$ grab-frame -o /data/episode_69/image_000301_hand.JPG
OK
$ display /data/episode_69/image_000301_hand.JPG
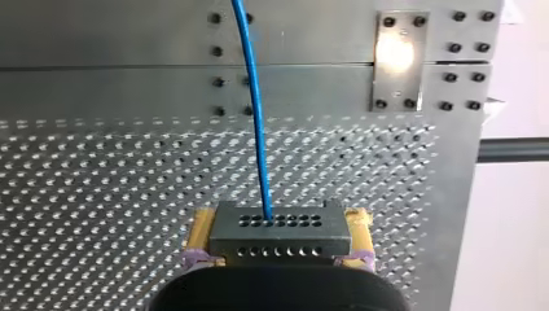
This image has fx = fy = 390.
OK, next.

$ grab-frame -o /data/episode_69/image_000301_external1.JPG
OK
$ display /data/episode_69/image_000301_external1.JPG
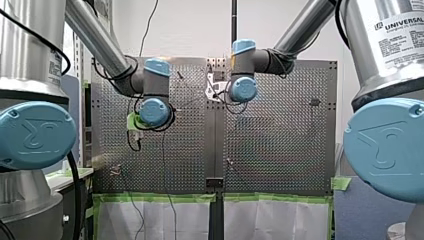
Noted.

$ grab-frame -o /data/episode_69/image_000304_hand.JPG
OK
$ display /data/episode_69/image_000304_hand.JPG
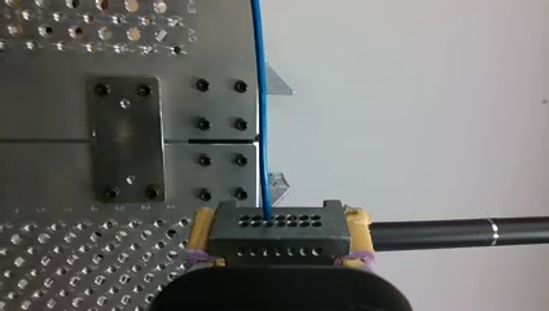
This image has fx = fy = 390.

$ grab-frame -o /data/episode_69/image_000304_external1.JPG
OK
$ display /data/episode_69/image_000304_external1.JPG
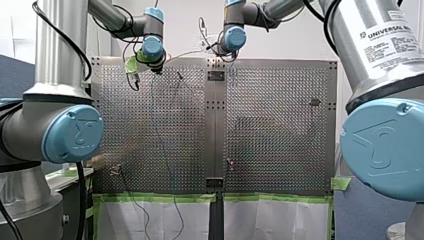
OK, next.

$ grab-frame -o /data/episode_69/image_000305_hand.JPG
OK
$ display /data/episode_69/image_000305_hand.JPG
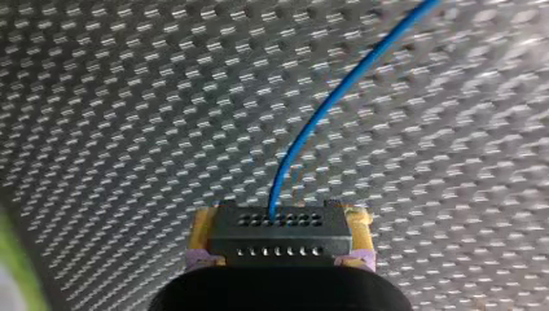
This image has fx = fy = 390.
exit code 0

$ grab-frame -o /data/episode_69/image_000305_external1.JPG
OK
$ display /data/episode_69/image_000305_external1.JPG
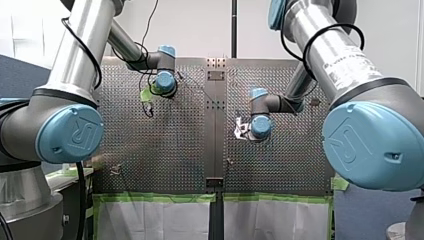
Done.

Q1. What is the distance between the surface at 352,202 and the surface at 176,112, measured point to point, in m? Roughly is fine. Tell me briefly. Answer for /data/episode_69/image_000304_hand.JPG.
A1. Approximately 0.20 meters.

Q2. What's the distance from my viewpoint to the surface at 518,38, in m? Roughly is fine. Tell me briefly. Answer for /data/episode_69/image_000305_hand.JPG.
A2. Roughly 0.22 meters from the viewpoint.

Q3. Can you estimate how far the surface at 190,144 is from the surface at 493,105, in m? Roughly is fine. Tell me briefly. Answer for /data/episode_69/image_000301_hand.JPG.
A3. Somewhere around 0.34 meters.

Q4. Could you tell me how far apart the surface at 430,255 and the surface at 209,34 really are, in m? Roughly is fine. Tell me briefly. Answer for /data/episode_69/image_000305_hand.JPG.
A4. The distance is about 0.24 meters.

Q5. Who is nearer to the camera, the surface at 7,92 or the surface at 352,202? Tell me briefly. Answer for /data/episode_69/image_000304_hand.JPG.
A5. Should be the surface at 7,92.

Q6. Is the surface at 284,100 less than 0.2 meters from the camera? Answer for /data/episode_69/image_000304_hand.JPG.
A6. No

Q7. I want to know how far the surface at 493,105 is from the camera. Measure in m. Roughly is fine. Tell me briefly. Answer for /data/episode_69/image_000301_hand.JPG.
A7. Around 0.44 meters.

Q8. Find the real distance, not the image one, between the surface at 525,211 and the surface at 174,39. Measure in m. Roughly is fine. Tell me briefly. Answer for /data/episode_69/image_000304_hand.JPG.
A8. Roughly 0.40 meters.

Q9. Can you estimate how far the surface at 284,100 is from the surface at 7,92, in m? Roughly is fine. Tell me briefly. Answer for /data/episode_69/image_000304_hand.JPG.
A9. I get 0.22 meters.

